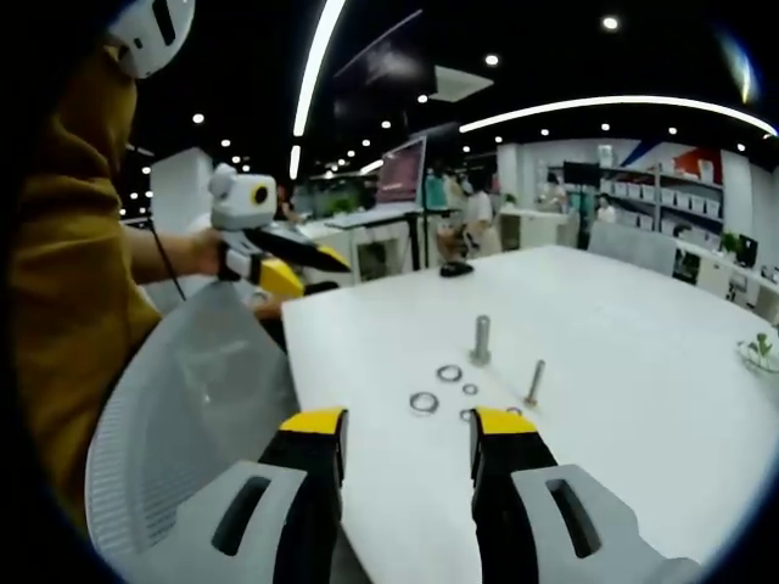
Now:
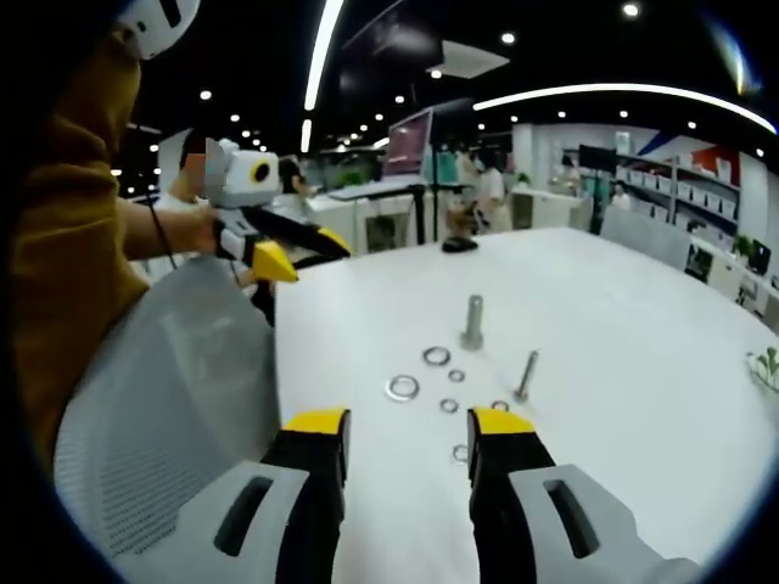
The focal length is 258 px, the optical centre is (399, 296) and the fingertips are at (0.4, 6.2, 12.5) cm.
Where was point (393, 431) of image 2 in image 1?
[418, 442]
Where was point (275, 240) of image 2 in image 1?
[280, 258]
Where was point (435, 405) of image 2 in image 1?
[453, 418]
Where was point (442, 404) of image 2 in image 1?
[460, 416]
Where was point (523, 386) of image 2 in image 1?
[532, 393]
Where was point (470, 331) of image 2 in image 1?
[478, 349]
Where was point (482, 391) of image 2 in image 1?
[495, 400]
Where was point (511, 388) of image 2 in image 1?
[521, 396]
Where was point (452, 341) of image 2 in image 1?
[462, 358]
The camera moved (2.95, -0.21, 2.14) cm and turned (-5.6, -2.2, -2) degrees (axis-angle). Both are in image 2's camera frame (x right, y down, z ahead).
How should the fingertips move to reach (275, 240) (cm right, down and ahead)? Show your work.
Same point in image 1: (280, 258)
Lens distortion: too large to triangulate
Depth by eye ≈ 28.2 cm
Right of the camera ≈ -14.9 cm
Down from the camera ≈ -6.8 cm
Offset = (right, down, depth) − fingertips = (-14.9, -6.8, 28.2) − (0.4, 6.2, 12.5) = (-15.3, -13.0, 15.7) cm
Between the fingers? no
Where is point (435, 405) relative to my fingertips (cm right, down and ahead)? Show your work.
Same point in image 1: (453, 418)
Lens distortion: too large to triangulate
Depth by eye ≈ 23.7 cm
Right of the camera ≈ 3.5 cm
Down from the camera ≈ 10.8 cm
Offset = (right, down, depth) − fingertips = (3.5, 10.8, 23.7) − (0.4, 6.2, 12.5) = (3.1, 4.6, 11.2) cm
Between the fingers? no
